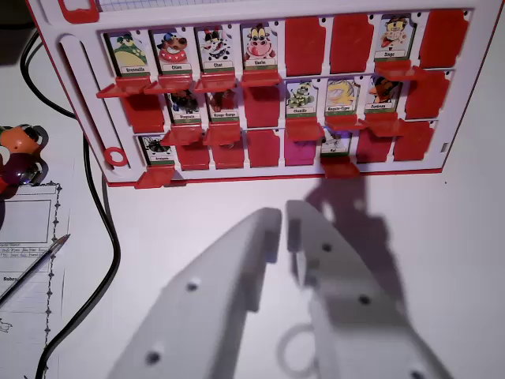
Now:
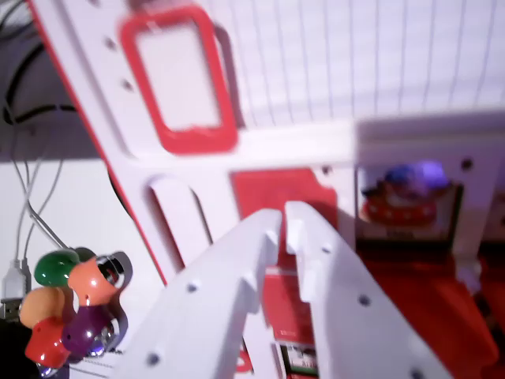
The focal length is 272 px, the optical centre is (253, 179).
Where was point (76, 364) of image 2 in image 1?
[9, 199]
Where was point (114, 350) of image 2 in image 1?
[38, 184]
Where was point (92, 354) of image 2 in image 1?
[23, 183]
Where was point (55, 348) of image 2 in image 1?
out of view
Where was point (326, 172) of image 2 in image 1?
[138, 33]
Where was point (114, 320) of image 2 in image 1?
[37, 163]
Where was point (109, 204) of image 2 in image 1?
[24, 95]
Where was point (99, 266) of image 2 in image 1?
[24, 130]
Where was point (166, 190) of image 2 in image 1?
[68, 43]
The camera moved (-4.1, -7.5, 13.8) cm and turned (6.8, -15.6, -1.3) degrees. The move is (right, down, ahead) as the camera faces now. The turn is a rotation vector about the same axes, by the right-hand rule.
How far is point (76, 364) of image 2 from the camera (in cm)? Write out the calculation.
In image 1: (9, 199)
Lens distortion: small
Corrected for the turn = (9, 199) rotated by (-6.8, 15.6, 1.3) degrees = (116, 222)
Shift in y = 222 - 364 = -142 px
Pixels from centre = 222 - 179 = 43 px
Depth = (focal length * move down - pixels from centre * move ahead) / shift = (272 * (-7.5) - 43 * 13.8) / (-142) = (-2040 - 593.4) / (-142) = -2633.4 / (-142) = 18.5 cm
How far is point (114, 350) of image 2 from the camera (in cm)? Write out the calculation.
In image 1: (38, 184)
Lens distortion: small
Corrected for the turn = (38, 184) rotated by (-6.8, 15.6, 1.3) degrees = (138, 210)
Shift in y = 210 - 350 = -140 px
Pixels from centre = 210 - 179 = 31 px
Depth = (focal length * move down - pixels from centre * move ahead) / shift = (272 * (-7.5) - 31 * 13.8) / (-140) = (-2040 - 427.8) / (-140) = -2467.8 / (-140) = 17.6 cm
